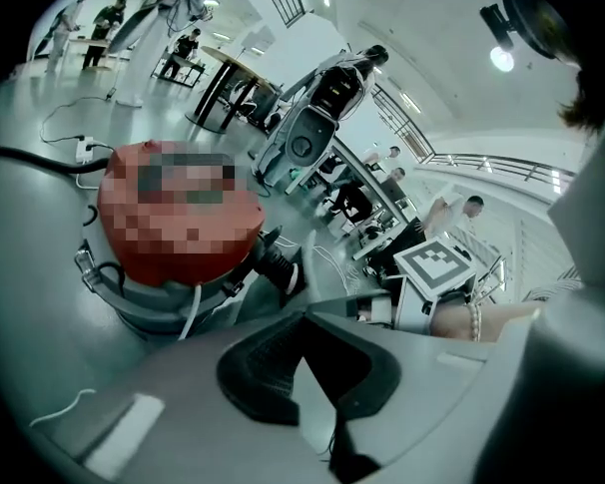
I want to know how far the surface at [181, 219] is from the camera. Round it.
12 centimeters
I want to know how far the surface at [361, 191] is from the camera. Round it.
209 centimeters
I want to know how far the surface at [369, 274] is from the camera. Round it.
183 centimeters
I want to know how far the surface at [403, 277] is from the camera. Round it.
12 centimeters
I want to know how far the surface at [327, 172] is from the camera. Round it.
245 centimeters
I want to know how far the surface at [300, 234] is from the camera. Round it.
122 centimeters
